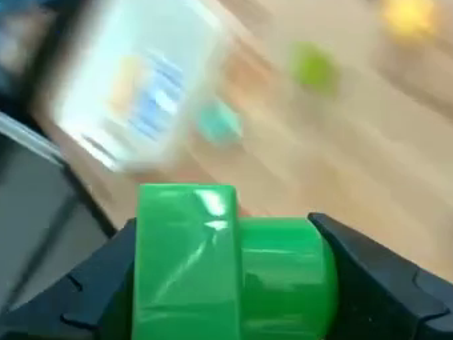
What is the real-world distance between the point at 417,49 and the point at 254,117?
160 millimetres

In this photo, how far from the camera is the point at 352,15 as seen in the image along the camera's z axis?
0.411 m

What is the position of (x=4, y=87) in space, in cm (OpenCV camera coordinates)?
(-34.2, -12.7, 64.6)

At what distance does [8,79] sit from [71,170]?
209mm

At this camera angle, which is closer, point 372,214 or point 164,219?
point 164,219

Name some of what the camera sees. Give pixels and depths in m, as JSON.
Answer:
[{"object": "green brick", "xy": [225, 279], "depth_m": 0.079}]

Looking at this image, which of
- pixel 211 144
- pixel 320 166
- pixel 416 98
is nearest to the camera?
pixel 416 98

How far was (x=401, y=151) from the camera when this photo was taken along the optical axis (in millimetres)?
375

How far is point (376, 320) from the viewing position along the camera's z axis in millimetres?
73

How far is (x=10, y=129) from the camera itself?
609mm

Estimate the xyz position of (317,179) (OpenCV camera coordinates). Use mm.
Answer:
(84, 8, 412)

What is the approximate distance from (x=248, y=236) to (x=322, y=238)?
0.057 feet

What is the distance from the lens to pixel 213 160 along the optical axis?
0.476 meters

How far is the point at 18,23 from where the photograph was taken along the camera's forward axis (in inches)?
27.89

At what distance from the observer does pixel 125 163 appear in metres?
0.534

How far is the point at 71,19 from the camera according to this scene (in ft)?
2.109

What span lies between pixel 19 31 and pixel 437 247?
0.685m

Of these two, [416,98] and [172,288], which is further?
[416,98]
